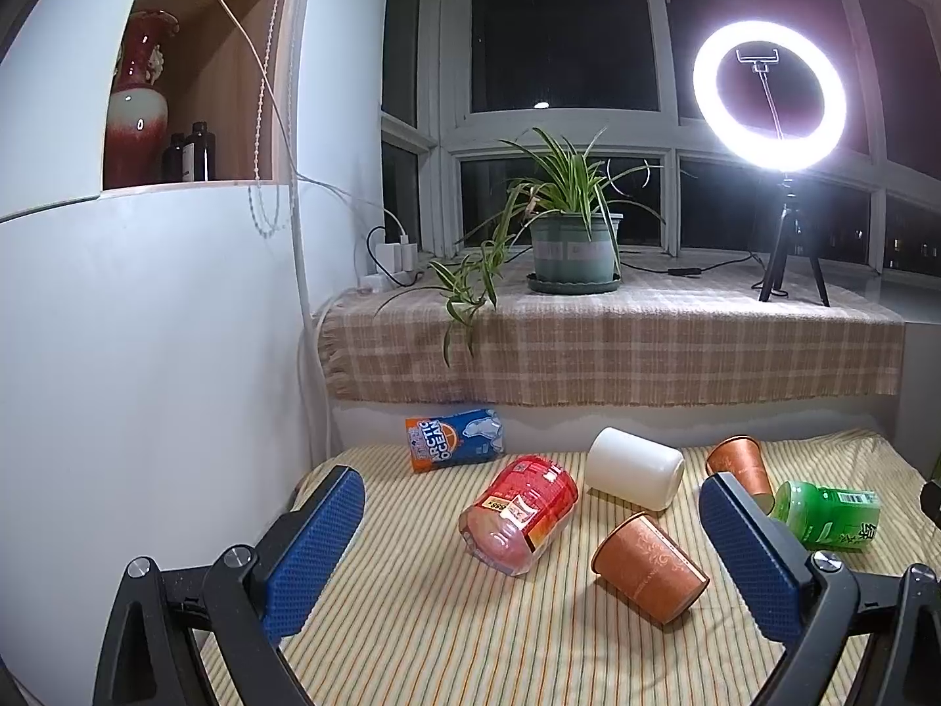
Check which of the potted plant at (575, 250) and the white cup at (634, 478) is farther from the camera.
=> potted plant
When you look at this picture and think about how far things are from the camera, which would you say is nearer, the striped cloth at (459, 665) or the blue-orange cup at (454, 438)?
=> striped cloth
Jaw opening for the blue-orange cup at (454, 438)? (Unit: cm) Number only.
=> 6.4
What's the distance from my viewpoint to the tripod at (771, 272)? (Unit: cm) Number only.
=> 50.7
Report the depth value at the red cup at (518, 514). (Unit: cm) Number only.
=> 31.3
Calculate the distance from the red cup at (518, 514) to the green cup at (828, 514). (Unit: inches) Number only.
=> 11.6
